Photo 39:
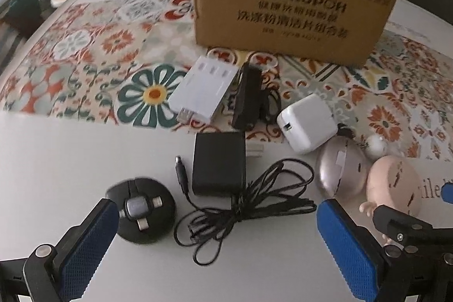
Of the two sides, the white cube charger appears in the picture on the right.
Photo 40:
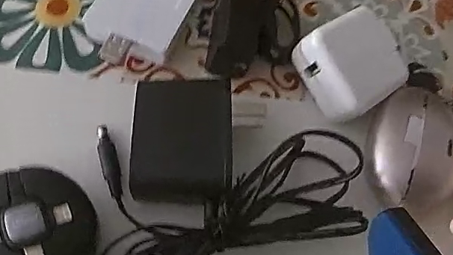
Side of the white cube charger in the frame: right.
